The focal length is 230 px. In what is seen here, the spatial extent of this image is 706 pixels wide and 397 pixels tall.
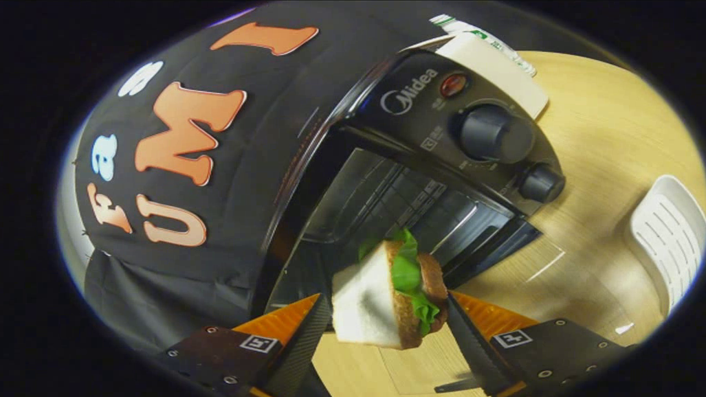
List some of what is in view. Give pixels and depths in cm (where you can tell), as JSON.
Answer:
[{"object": "wire rack", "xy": [390, 196]}, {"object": "sandwich", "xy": [388, 292]}, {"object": "black toaster oven", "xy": [418, 156], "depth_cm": 9.8}, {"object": "small red light", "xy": [452, 86], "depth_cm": 7.9}, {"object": "wooden table", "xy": [612, 169]}]

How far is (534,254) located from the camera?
145 mm

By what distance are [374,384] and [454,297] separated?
0.327 metres

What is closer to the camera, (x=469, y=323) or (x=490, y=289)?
(x=469, y=323)

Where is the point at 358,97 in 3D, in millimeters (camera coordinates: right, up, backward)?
(1, 45, -80)

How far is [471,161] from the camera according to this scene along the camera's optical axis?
0.335 feet

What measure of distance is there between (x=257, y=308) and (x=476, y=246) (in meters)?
0.216

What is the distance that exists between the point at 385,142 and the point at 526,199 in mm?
119

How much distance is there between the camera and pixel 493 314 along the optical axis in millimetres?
85

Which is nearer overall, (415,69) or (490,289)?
(415,69)

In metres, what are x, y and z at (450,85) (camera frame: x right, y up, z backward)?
(0.039, 0.058, -0.079)

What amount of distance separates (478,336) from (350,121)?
0.119 m

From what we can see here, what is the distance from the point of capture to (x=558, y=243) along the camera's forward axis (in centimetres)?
12.7

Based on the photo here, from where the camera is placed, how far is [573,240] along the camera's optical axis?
115 mm

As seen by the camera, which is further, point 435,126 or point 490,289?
point 490,289

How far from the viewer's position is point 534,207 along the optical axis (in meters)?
0.140

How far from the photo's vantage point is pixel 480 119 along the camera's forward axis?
3.20 inches

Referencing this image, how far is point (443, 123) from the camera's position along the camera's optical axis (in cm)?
8.9
